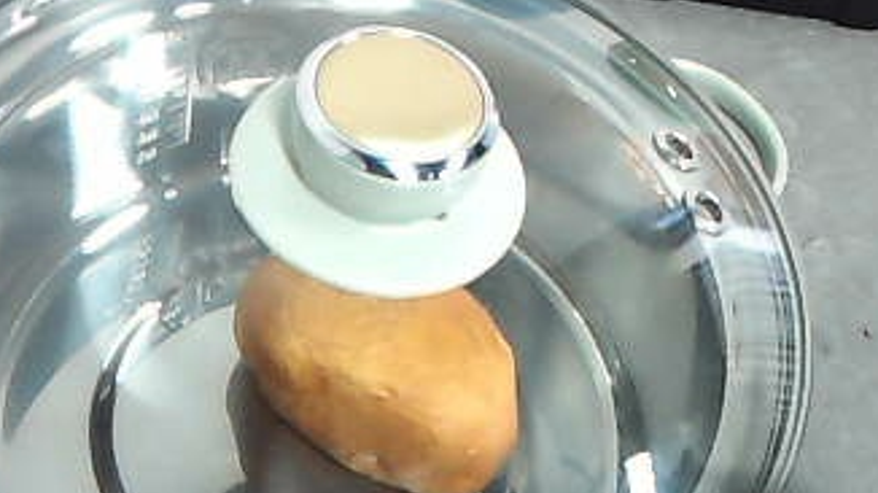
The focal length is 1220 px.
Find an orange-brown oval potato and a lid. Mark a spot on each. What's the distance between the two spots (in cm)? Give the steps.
Orange-brown oval potato: at (399, 386), depth ≈ 33.7 cm
Lid: at (47, 241), depth ≈ 35.3 cm
Offset across the image ≈ 11.1 cm
Depth offset = 35.3 - 33.7 = 1.6 cm
Total distance = √(offset across the image² + depth offset²) = √(11.1² + 1.6²) = 11.2 cm
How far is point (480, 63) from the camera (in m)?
0.397
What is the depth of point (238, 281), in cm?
41.3
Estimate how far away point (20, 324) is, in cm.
35.2
